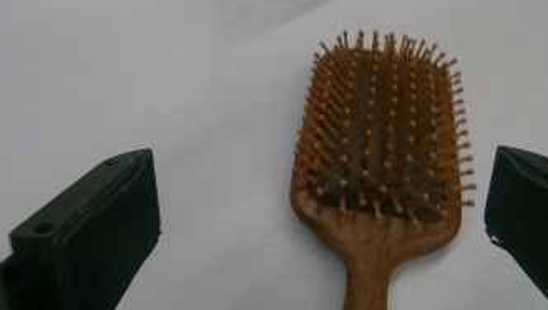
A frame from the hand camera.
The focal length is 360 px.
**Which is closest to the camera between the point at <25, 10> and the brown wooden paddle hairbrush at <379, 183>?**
The brown wooden paddle hairbrush at <379, 183>

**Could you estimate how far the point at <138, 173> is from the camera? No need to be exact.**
About 8 cm

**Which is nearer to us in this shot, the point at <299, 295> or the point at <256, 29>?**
The point at <299, 295>

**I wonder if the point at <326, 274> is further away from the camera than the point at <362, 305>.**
Yes

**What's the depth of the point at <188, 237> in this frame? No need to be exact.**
About 18 cm

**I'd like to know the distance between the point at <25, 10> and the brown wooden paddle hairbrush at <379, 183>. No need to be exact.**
About 30 cm

